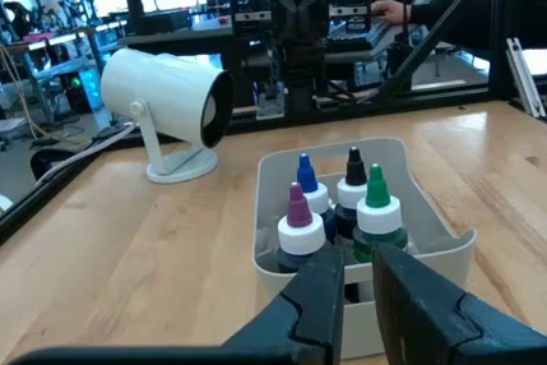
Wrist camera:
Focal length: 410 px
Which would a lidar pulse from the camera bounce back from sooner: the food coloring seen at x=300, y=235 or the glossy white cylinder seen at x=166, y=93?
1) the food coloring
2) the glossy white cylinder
1
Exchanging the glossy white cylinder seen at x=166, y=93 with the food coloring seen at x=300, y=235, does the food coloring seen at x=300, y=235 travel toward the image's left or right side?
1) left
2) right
1
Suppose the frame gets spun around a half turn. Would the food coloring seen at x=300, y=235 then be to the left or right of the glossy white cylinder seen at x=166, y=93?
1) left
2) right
1
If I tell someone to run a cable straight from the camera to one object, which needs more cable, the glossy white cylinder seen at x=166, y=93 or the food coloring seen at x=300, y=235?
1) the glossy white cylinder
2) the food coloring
1
